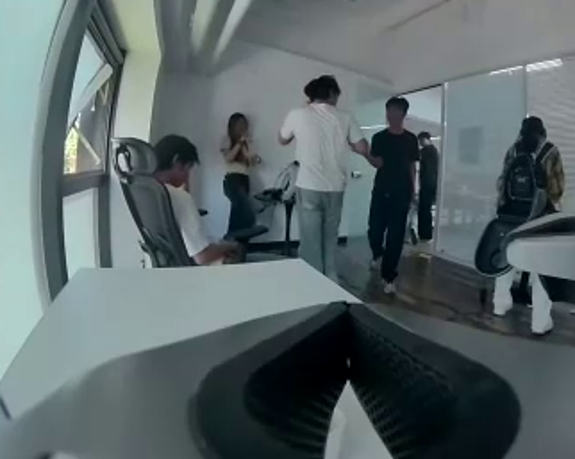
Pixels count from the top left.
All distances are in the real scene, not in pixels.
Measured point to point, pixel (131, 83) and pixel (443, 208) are 3.56 m apart.
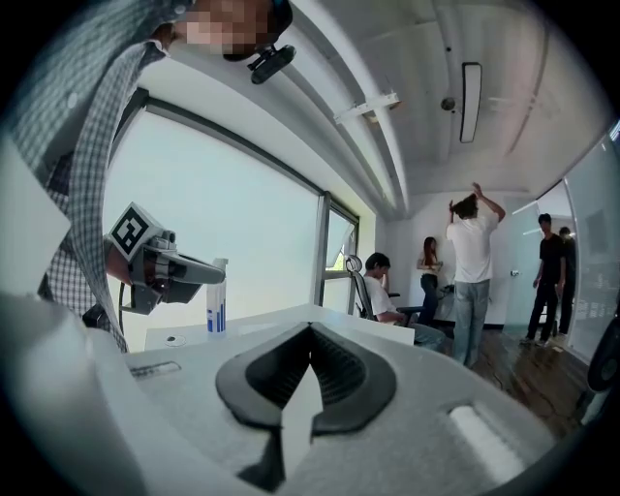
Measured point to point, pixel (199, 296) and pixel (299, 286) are 0.85 m apart.
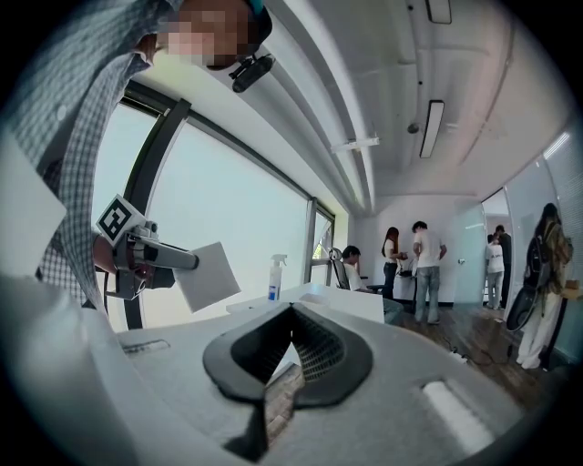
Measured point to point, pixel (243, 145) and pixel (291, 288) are 1.13 m apart.
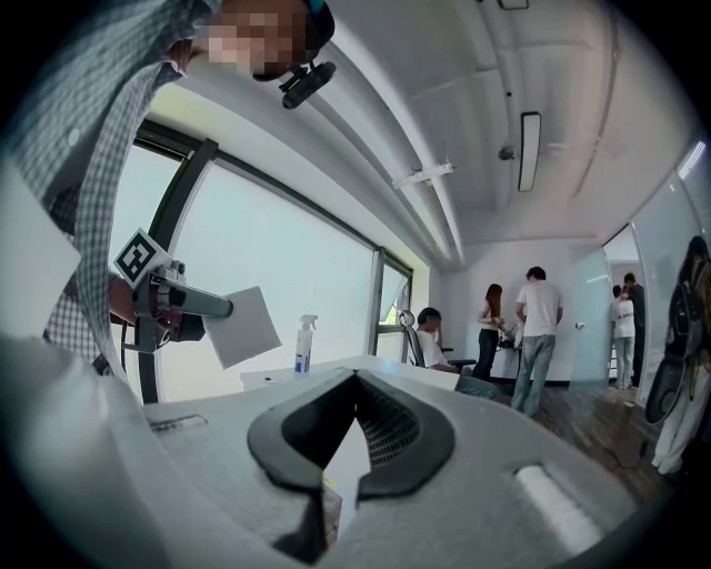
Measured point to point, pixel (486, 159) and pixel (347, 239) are 2.33 m apart.
